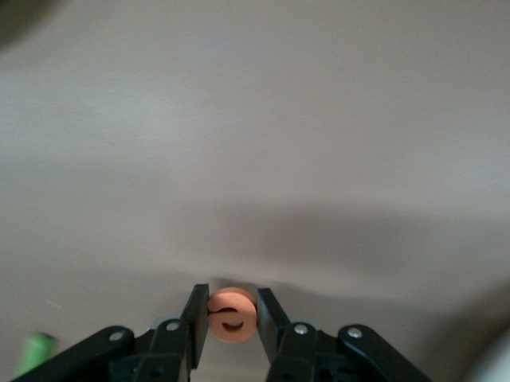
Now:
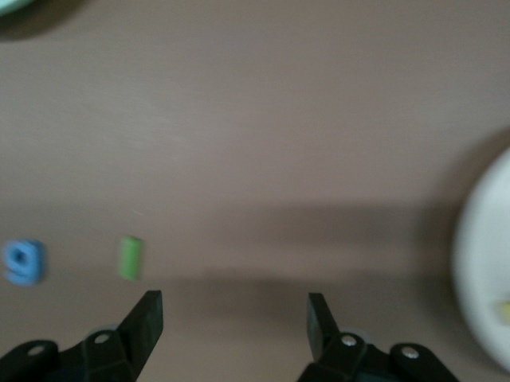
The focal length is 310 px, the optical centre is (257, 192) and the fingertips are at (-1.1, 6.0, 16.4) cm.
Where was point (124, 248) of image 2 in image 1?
[29, 352]
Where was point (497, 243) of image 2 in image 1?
out of view
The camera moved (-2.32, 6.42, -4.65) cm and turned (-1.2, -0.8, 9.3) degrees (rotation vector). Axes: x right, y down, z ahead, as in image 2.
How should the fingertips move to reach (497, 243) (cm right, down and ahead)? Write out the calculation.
Match in image 1: out of view, so can't triangulate
Depth by eye ≈ 21.5 cm
Right of the camera ≈ 16.9 cm
Down from the camera ≈ 3.6 cm
Offset = (right, down, depth) - fingertips = (16.9, 3.6, 21.5) - (-1.1, 6.0, 16.4) = (18.0, -2.4, 5.1) cm
Between the fingers? no
